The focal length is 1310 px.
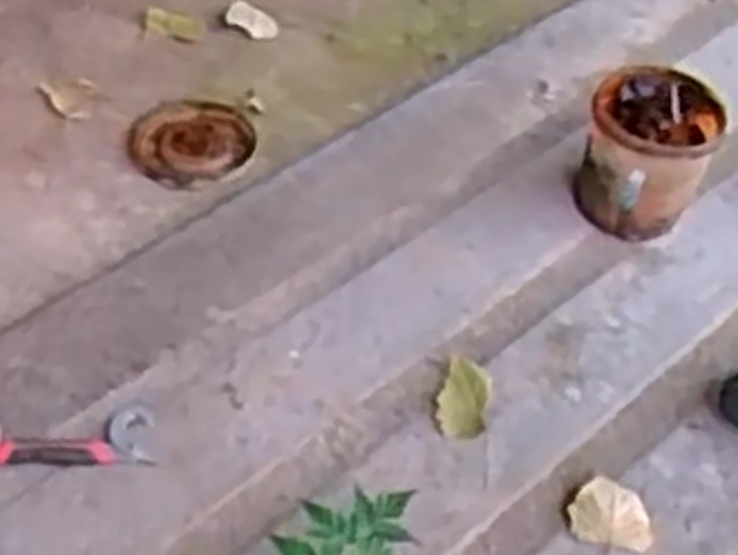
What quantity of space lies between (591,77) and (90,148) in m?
0.532

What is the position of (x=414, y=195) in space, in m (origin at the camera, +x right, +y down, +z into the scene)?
(0.044, -0.079, 1.271)

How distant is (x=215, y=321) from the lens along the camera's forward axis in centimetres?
114.0

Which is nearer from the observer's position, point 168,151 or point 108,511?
point 108,511

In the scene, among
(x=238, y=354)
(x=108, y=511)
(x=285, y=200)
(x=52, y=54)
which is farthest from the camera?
(x=52, y=54)

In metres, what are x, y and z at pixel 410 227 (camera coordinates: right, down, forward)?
(0.039, -0.048, 1.248)

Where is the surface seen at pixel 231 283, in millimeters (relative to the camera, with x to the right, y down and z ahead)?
(-125, 5, 1182)

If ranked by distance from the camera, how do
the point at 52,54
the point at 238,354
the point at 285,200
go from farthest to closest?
the point at 52,54
the point at 285,200
the point at 238,354

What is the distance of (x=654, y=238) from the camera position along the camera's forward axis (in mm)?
1248

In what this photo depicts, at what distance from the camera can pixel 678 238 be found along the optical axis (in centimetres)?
125.3

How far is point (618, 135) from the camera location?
1.183 metres

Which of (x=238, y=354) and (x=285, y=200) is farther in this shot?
(x=285, y=200)

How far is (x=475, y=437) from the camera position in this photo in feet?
3.551

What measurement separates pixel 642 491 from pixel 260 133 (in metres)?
0.525

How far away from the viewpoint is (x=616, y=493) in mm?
1049

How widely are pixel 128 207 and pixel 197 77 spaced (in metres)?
0.212

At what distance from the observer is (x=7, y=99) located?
1.342 meters

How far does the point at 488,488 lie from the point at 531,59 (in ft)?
1.706

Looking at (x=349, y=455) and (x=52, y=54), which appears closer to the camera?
(x=349, y=455)

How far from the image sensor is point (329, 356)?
113.8 cm

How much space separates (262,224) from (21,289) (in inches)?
9.13

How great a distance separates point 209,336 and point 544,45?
0.531 m

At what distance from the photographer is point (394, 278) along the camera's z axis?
1.200 m
